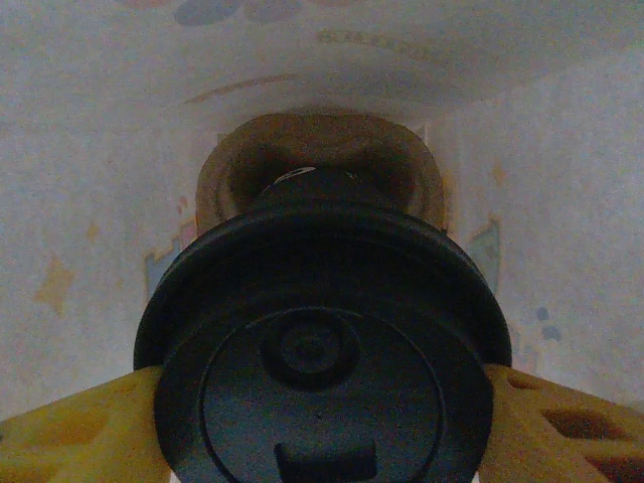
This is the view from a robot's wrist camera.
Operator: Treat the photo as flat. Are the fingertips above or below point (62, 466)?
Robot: The fingertips appear above point (62, 466) in the photo.
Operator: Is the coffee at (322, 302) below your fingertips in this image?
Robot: No.
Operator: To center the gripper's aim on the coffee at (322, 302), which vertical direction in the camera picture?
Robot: It's up.
